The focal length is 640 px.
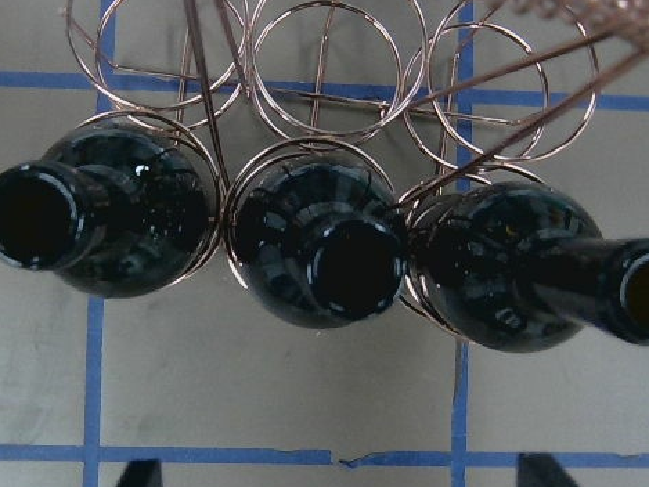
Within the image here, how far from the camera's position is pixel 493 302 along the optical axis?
0.848ft

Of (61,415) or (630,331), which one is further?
(61,415)

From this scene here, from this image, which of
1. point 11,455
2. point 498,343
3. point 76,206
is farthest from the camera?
point 11,455

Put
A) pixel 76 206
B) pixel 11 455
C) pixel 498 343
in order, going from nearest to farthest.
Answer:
pixel 76 206 < pixel 498 343 < pixel 11 455

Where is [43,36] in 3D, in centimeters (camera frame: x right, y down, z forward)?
(-18.1, -13.3, 40.2)

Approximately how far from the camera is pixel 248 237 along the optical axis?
0.264 m

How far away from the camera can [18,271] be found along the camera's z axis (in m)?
0.401

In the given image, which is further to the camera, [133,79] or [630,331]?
[133,79]

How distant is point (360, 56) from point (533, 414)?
263 millimetres

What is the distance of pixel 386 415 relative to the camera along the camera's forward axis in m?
0.423

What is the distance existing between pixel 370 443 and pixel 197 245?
8.78 inches

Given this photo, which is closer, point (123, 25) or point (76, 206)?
point (76, 206)

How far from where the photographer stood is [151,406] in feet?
1.339

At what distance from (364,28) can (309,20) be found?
0.037 metres

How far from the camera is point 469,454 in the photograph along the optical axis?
0.428 metres

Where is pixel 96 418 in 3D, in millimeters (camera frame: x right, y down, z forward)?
(-146, 112, 405)

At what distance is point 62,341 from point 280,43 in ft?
0.783

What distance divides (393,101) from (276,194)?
0.627 ft

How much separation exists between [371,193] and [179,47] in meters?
0.218

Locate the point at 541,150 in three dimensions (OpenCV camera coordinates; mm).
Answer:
(145, -62, 433)

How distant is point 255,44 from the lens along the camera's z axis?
415 mm

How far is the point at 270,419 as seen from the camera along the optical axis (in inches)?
16.35

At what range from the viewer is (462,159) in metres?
0.427
